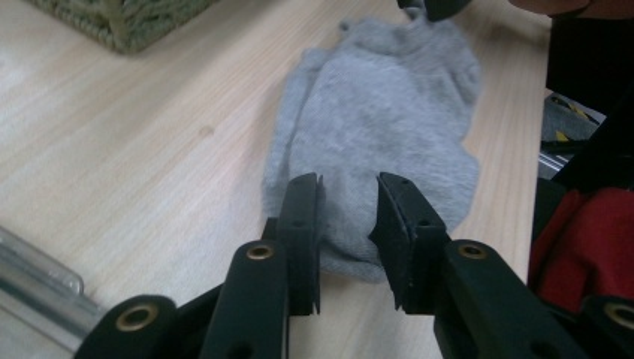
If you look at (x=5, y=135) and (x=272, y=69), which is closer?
(x=5, y=135)

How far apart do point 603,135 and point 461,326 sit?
37.4cm

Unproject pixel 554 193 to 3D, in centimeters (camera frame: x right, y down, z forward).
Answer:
(19.2, 1.1, 26.1)

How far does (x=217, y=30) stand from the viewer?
169mm

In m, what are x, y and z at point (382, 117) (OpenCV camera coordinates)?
(0.025, -0.024, 0.124)

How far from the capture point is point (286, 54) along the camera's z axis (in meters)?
0.173

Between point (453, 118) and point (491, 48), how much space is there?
0.103 meters

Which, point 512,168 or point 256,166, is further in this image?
point 512,168

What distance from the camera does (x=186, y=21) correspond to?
0.165m

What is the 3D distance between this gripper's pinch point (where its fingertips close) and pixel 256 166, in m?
0.043

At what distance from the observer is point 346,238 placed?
0.091 metres

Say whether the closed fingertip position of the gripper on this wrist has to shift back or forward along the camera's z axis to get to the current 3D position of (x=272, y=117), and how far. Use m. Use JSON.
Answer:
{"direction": "forward", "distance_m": 0.035}

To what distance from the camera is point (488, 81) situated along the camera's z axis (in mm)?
207

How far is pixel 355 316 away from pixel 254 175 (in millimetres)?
66

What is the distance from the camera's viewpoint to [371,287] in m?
0.121

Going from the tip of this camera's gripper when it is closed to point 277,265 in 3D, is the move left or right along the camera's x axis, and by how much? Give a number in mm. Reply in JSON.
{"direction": "left", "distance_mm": 17}

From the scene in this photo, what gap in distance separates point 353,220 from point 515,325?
0.167 feet

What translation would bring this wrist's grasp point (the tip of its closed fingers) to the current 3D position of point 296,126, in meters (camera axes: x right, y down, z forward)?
(-0.017, -0.028, 0.009)

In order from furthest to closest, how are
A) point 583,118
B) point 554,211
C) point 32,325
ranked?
point 583,118, point 554,211, point 32,325

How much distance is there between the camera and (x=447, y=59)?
169 millimetres

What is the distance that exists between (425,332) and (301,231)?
0.257 feet

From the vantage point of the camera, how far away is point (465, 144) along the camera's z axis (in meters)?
0.172

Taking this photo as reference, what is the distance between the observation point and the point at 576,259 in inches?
7.67

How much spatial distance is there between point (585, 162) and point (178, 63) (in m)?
0.398

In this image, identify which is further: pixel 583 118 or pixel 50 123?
pixel 583 118

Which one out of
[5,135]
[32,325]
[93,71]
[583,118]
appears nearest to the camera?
[32,325]

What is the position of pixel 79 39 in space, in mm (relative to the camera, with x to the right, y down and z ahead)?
(-107, -63, 145)
